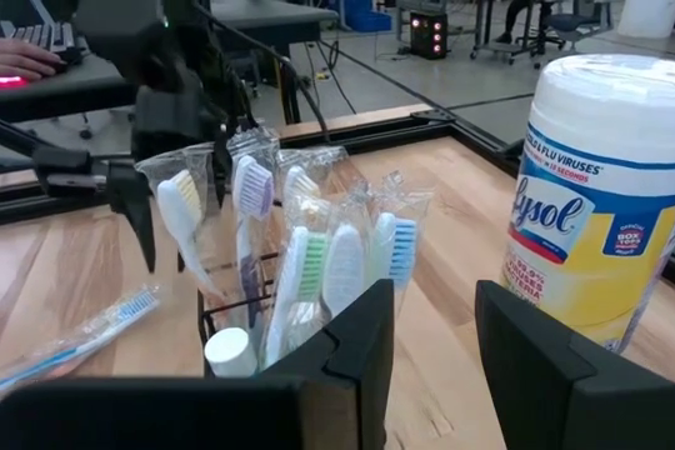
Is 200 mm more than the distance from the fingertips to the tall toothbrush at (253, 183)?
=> yes
